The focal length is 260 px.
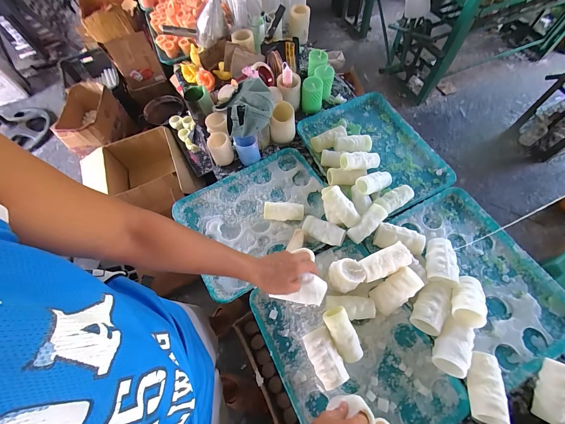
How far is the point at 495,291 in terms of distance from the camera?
0.656 metres

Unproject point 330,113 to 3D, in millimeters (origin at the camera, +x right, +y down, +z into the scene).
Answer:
(169, -346, 925)

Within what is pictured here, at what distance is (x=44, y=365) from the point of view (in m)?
0.190

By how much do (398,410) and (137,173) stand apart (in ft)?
5.542

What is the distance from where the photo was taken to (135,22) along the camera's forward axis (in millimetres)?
1446

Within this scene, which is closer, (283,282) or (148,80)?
(283,282)

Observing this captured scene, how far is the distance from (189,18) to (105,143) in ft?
2.716

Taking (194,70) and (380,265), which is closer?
(380,265)

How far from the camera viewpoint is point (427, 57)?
1953 mm

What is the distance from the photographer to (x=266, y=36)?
981 millimetres

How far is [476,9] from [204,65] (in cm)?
155.7

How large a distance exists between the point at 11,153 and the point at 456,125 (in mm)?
2178

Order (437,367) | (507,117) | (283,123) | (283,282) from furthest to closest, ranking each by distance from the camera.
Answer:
1. (507,117)
2. (283,123)
3. (437,367)
4. (283,282)

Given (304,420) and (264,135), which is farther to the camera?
(264,135)

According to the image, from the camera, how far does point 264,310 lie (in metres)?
0.657

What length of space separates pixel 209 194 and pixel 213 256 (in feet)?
1.233

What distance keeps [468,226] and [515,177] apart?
1.275 m

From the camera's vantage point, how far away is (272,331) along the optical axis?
63.8 centimetres

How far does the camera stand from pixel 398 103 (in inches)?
75.02

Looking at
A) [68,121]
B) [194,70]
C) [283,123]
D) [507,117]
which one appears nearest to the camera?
[283,123]

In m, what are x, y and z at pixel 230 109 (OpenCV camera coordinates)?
(-0.151, -0.297, 0.757)

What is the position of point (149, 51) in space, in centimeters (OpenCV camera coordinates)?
(-78.0, -94.1, 153.7)

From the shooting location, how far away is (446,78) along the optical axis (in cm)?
194.3
